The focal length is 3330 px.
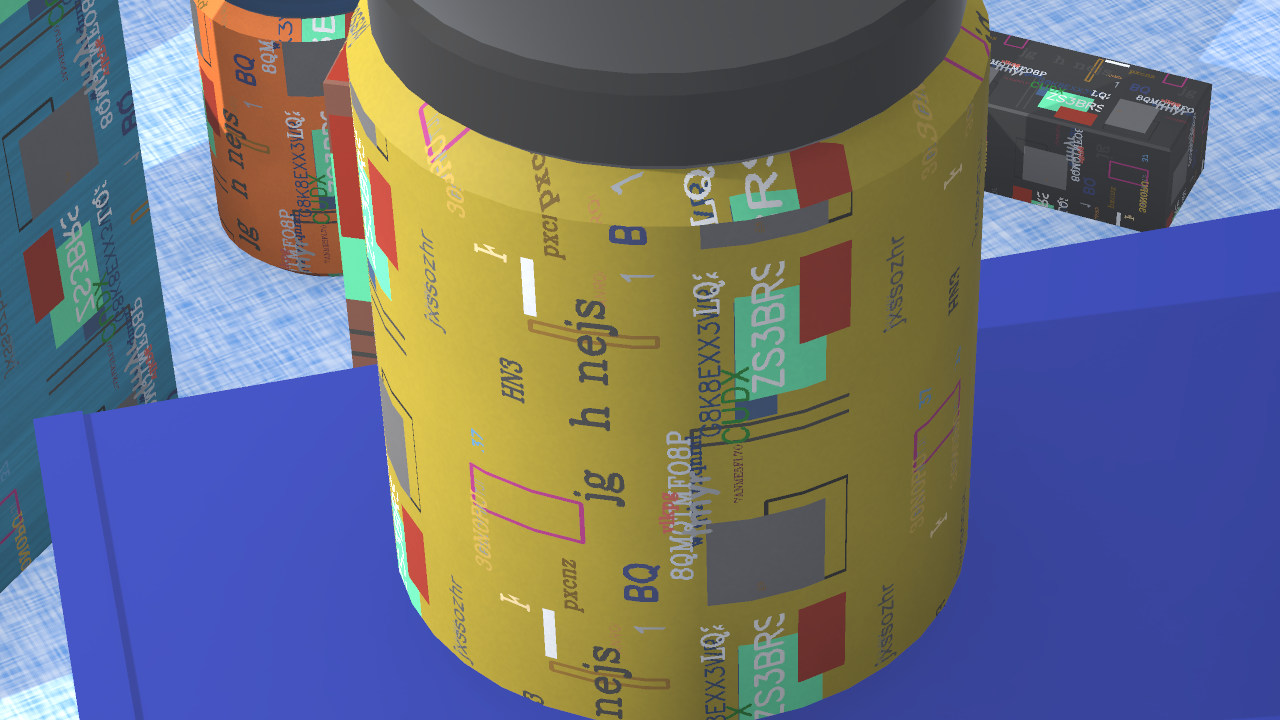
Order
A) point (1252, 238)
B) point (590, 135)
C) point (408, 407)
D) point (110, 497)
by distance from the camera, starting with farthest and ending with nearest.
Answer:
point (1252, 238) > point (110, 497) > point (408, 407) > point (590, 135)

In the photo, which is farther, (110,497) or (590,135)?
(110,497)

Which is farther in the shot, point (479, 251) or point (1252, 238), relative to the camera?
point (1252, 238)

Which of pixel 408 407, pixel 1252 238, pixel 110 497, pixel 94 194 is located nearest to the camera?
pixel 408 407

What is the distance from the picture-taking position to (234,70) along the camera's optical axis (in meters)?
1.035

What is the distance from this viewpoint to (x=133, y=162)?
964 millimetres

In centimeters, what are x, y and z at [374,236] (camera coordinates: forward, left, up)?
(46.4, 3.7, 1.7)

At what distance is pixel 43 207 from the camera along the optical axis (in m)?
0.931

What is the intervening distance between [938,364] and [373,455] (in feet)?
0.377

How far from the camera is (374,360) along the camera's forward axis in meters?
0.915

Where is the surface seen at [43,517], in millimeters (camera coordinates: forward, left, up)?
(979, 175, -46)

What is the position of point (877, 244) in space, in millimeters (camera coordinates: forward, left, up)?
(441, -31, 15)

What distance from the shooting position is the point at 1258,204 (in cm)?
110.0

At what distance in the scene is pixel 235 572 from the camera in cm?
52.3

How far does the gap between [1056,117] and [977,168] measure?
2.063 feet

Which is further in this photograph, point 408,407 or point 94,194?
point 94,194

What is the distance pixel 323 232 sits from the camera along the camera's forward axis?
1065 mm

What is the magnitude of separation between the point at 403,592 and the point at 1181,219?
2.038 ft

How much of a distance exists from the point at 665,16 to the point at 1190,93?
0.684 meters

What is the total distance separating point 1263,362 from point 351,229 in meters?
0.379

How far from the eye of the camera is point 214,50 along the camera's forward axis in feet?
3.403

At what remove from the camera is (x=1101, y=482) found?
0.534 meters

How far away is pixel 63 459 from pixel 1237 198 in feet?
2.082
